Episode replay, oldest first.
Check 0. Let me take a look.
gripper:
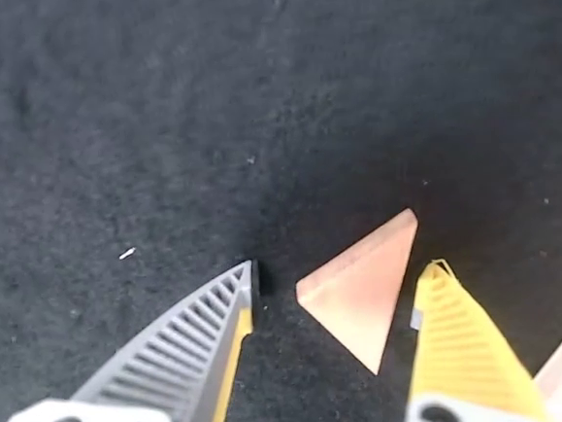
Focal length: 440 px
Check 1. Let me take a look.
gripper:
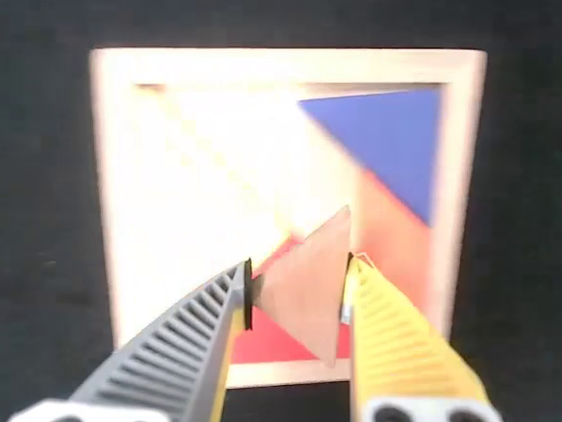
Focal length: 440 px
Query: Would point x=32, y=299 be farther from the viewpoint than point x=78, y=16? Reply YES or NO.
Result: YES
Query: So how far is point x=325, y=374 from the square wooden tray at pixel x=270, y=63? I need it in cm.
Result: 11.6
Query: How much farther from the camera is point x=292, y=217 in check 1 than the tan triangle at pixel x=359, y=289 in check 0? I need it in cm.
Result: 4.3
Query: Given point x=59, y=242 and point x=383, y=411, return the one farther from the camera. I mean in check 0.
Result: point x=383, y=411
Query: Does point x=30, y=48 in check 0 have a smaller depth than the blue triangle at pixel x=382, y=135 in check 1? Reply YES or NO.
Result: YES
